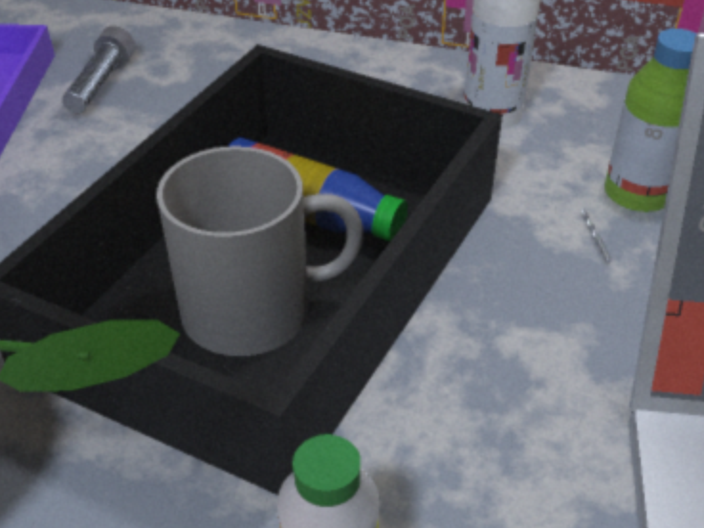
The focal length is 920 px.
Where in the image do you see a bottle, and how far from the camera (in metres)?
(651,127), 0.640 metres

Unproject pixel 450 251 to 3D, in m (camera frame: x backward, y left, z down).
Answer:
(-0.640, -0.069, -0.008)

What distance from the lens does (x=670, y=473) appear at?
1.637 feet

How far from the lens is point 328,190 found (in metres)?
0.638

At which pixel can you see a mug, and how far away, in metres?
(247, 268), 0.529 metres

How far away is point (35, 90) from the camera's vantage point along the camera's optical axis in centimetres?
80.6

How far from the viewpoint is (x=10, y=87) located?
757mm

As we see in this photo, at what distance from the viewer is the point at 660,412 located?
0.531m

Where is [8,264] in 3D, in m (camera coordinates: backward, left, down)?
(-0.533, 0.196, 0.001)

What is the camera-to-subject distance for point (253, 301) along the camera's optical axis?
1.796ft

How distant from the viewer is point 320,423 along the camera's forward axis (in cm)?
50.9

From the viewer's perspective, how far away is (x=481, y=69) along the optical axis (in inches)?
28.97
